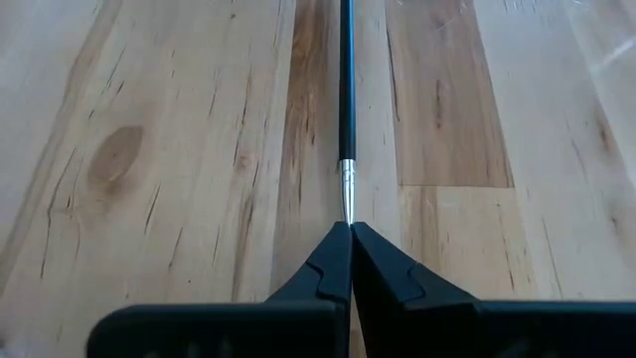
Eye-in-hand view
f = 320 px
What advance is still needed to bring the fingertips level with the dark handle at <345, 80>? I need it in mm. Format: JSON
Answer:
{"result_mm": 19}
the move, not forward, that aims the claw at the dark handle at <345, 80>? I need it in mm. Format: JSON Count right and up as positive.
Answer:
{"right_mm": -3, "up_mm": 49}
